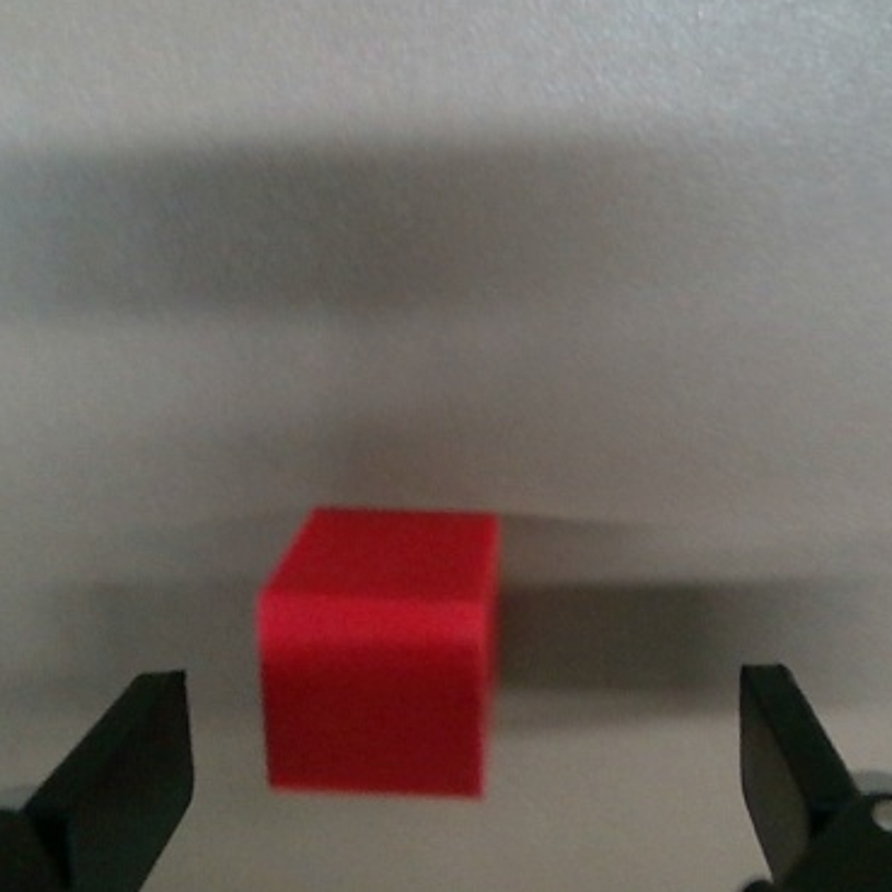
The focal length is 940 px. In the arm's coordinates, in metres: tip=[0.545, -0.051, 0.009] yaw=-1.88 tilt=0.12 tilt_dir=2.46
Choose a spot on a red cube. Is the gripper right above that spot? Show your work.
Red cube: at (380, 653)
Going straight down, the gripper lands at: (466, 685)
Error right in the picture ≈ -0.011 m
Error up in the picture ≈ 0.016 m
Picture right, in the arm's axes = (cos(yaw), sin(yaw)) = (cos(-1.88), sin(-1.88)) = (-0.304, -0.953)
Picture up, in the arm's axes = (-sin(yaw), cos(yaw)) = (0.953, -0.304)
Move = error right * picture right + error up * picture up = -0.011 * (-0.304, -0.953) + 0.016 * (0.953, -0.304) = (0.019, 0.006) m
New position = tip + move = (0.545, -0.051) + (0.019, 0.006) = (0.564, -0.045) m
Length of the move = sqrt(0.019^2 + 0.006^2) = 0.01992 m
Lined up (within 0.02 m)? 0.01992 < 0.02, so yes
